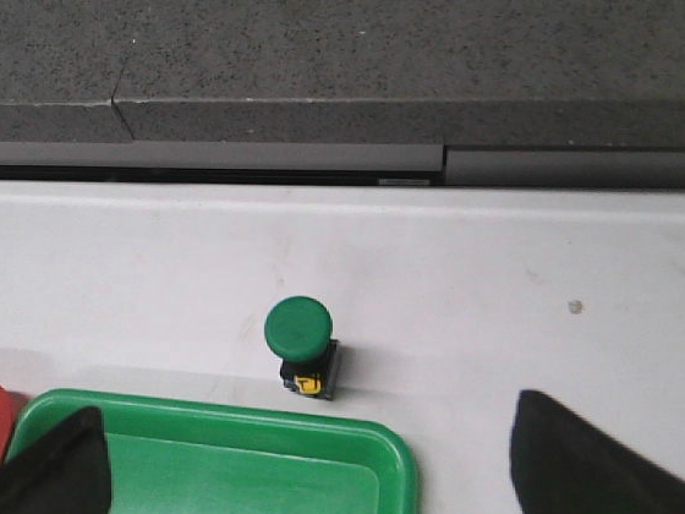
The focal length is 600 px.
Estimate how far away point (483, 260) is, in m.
0.42
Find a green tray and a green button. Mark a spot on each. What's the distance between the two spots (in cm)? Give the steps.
Green tray: pixel (235, 496), depth ≈ 36.5 cm
Green button: pixel (297, 329), depth ≈ 32.9 cm
Difference in the image plane ≈ 11.0 cm
Depth difference = 36.5 − 32.9 = 3.6 cm
Straight-line distance = √(difference in the image plane² + depth difference²) = √(11.0² + 3.6²) = 11.6 cm
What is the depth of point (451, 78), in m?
0.38
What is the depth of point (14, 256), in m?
0.48
